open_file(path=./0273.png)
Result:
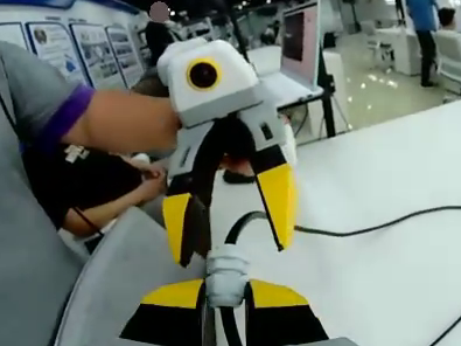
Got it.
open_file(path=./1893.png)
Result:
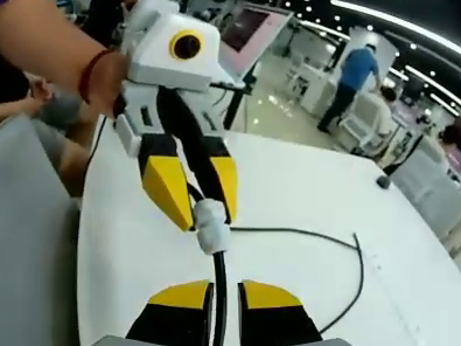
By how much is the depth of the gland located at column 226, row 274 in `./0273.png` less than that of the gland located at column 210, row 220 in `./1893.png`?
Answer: 3.6 cm.
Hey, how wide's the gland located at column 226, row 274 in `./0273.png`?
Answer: 2.0 cm.
